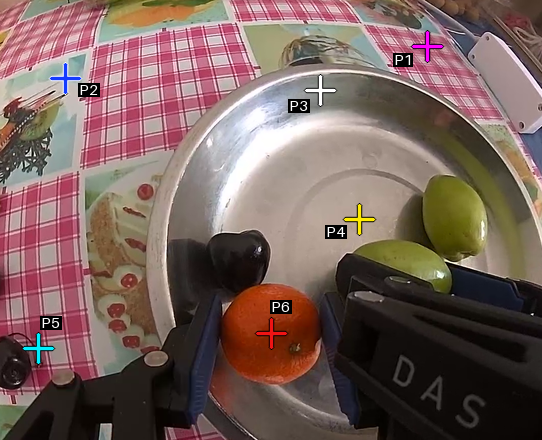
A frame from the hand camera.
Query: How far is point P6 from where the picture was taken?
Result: 4.0in
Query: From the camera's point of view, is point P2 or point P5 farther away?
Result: Point P2
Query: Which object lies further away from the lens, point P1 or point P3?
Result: Point P1
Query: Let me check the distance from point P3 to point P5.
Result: 8.6in
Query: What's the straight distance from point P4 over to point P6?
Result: 3.8in
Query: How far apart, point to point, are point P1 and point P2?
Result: 13.6in
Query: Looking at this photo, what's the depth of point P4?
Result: 6.9in
